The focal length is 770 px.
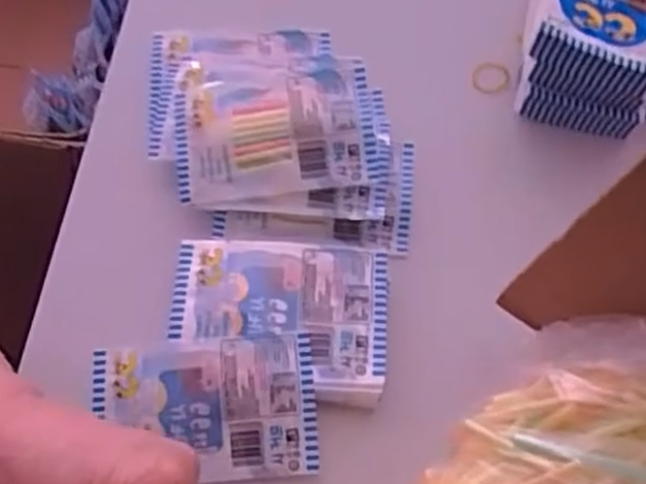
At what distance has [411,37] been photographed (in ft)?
1.896

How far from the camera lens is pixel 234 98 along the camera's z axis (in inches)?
16.18

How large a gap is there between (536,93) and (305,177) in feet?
0.463

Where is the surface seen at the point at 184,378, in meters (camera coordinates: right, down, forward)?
(-0.064, 0.064, 0.361)

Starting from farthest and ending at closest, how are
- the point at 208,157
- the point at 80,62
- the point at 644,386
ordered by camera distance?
the point at 80,62
the point at 208,157
the point at 644,386

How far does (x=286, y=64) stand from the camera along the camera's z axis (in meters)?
0.439

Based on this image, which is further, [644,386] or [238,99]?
[238,99]

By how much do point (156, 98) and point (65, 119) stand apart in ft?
0.670

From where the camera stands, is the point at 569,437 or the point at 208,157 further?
the point at 208,157

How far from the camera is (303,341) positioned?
36.9cm

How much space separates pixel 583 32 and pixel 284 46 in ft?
0.548

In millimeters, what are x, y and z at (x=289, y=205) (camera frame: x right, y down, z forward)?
(-18, -19, 399)

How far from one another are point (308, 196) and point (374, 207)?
0.115ft

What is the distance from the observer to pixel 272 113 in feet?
1.326

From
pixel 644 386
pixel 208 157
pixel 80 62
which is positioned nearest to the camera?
pixel 644 386

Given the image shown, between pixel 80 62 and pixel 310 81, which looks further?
pixel 80 62

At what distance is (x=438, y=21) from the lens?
1.872 feet

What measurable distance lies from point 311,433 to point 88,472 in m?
0.137

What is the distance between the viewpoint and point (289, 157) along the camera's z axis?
398 millimetres

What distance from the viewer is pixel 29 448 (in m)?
0.246

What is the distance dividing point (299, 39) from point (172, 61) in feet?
0.246

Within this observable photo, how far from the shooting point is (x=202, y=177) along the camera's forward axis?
39.9 cm

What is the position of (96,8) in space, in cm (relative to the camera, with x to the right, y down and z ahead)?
(-18.5, -19.2, 63.4)
